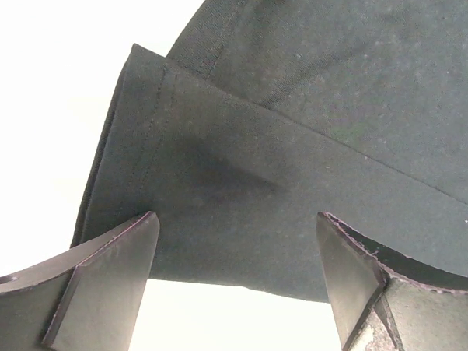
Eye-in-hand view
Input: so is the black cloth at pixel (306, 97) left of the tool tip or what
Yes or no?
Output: No
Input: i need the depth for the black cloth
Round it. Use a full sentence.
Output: The depth of the black cloth is 6 inches.
